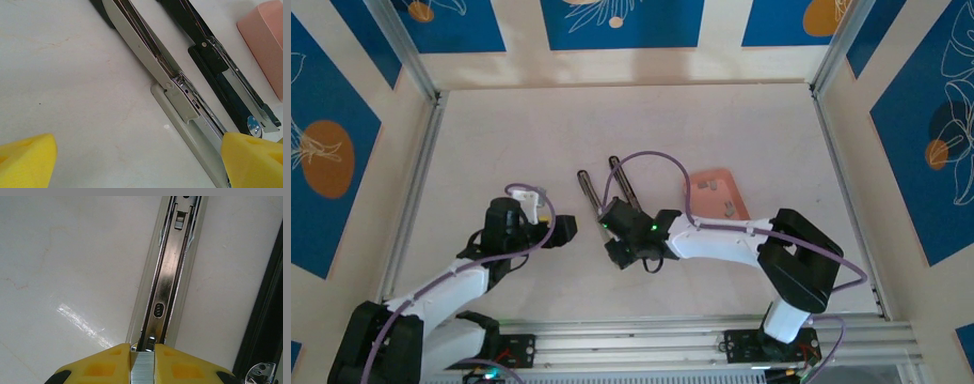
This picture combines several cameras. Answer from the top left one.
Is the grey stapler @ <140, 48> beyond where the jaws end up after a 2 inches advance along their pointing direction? Yep.
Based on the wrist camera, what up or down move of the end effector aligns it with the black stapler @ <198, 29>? 0.8 inches up.
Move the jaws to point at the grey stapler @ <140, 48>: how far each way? 0.1 inches to the right, 0.5 inches up.
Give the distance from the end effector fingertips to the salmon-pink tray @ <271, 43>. 12.1 inches.
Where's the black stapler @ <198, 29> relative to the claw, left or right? Right.
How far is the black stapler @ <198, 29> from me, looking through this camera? 9.1 inches.
